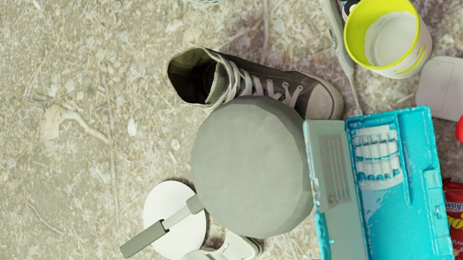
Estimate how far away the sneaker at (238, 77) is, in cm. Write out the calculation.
Edge pixels: (166, 67), (343, 112)
Actual size parallel to the image plane ≈ 24.8 cm
Size in the image = √((343 - 166)² + (112 - 67)²) = 183 px
Focal length ≈ 440 px
Distance = focal length × actual size / size in the image = 440 × 24.8 / 183 = 59.6 cm
